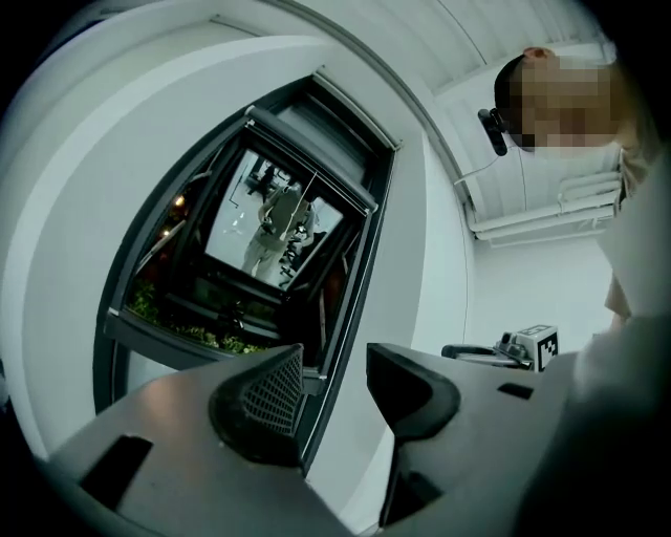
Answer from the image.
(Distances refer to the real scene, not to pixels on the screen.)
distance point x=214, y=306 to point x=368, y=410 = 82 centimeters
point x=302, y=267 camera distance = 110 centimeters
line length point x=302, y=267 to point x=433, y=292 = 83 centimeters
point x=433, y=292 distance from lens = 52 centimeters
